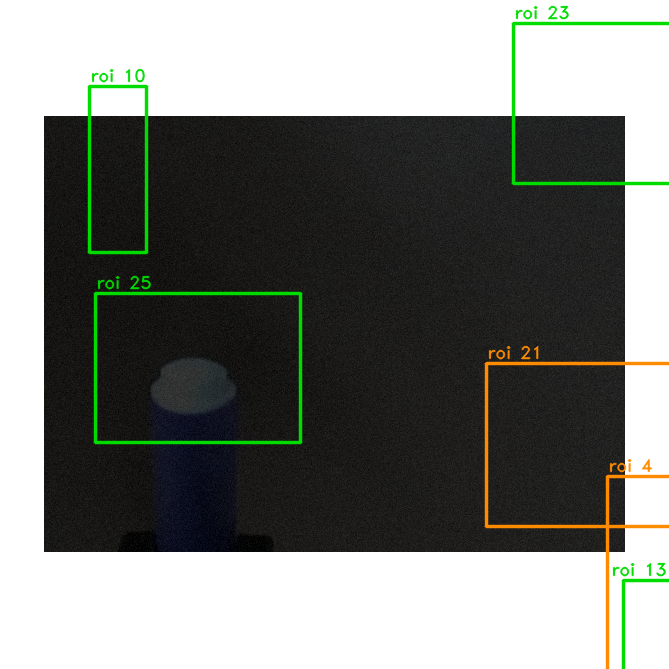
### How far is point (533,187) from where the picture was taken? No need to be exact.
215 millimeters

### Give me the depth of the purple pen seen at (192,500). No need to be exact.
139 millimeters

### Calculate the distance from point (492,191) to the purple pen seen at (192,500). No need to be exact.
122 millimeters

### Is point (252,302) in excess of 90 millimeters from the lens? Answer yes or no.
yes

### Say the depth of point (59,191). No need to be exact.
201 millimeters

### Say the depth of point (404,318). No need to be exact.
225 millimeters

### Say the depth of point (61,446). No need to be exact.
230 millimeters

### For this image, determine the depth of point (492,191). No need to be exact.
214 millimeters

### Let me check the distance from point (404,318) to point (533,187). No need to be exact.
50 millimeters

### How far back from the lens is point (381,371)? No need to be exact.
231 millimeters

